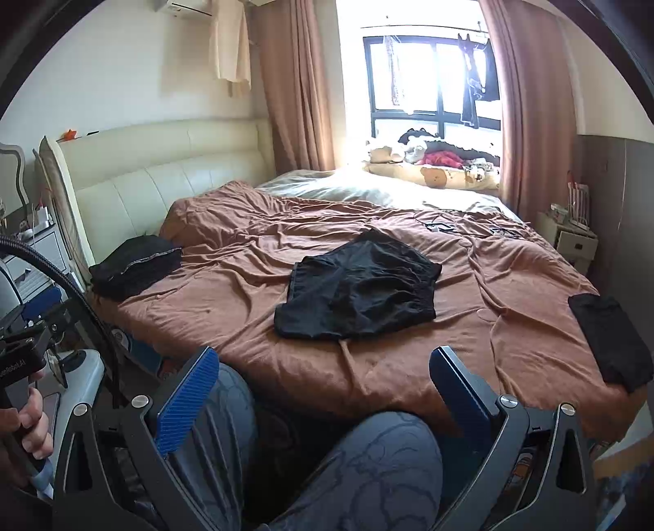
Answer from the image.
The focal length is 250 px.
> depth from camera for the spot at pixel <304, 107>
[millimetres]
1653
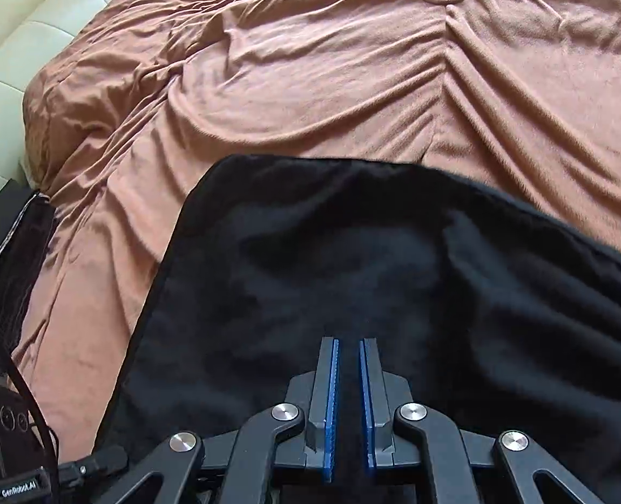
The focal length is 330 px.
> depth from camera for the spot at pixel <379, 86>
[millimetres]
225
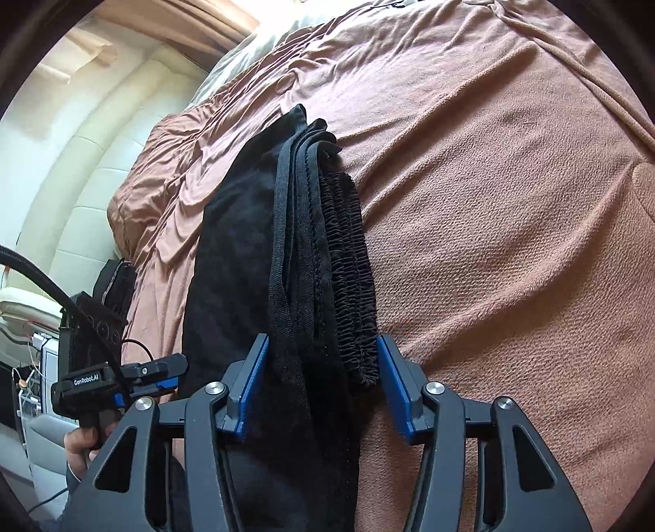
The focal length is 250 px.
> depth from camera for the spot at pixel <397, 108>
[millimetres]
171
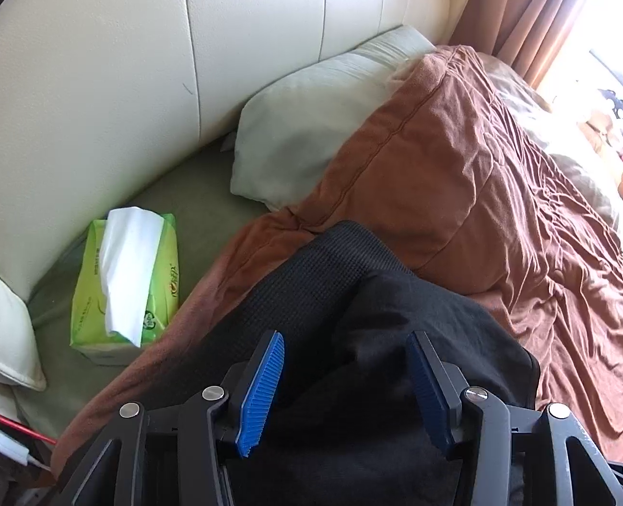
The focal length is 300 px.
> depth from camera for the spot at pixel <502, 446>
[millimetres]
46
